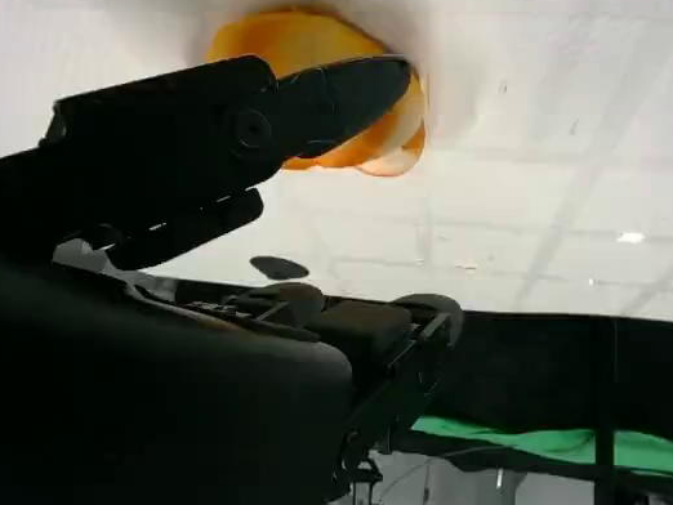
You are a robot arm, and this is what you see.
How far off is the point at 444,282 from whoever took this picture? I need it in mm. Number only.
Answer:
445
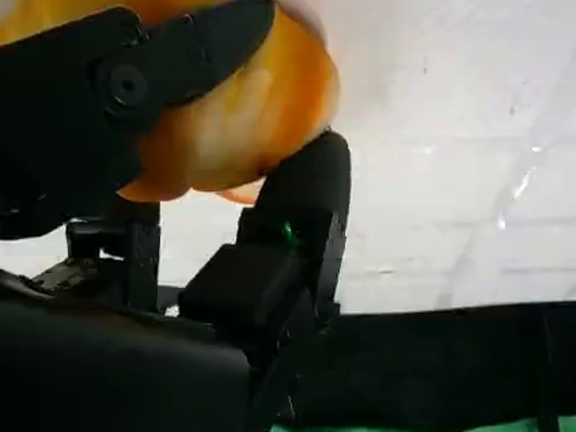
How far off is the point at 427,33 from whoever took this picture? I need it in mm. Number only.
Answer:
159
